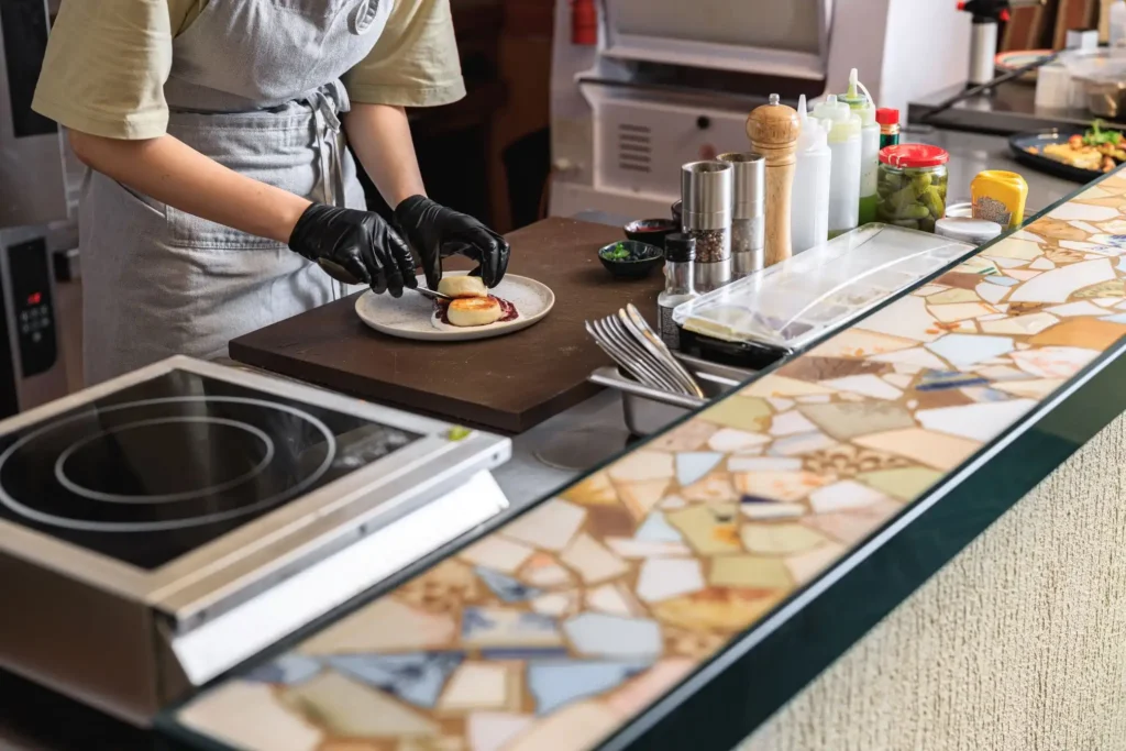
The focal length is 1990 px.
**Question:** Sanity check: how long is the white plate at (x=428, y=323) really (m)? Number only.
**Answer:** 0.23

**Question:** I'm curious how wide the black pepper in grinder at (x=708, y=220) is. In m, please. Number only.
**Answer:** 0.05

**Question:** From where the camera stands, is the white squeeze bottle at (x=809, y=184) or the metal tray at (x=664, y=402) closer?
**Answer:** metal tray

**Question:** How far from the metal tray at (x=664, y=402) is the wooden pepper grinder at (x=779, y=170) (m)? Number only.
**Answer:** 0.41

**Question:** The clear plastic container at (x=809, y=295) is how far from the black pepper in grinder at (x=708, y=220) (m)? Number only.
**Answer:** 0.14

